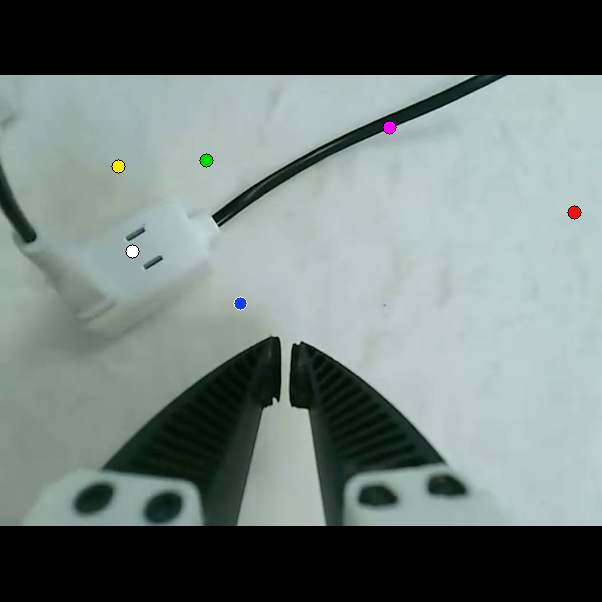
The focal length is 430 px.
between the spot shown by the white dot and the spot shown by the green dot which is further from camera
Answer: spot shown by the green dot
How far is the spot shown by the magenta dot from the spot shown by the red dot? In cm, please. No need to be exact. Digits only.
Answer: 8
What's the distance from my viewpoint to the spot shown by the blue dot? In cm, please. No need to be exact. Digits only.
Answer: 16
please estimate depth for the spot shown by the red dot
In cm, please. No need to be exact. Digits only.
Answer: 17
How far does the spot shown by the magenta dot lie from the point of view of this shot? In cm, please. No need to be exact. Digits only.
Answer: 18
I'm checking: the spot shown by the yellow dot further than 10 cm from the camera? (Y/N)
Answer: Y.
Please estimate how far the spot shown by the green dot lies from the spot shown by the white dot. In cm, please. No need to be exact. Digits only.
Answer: 5
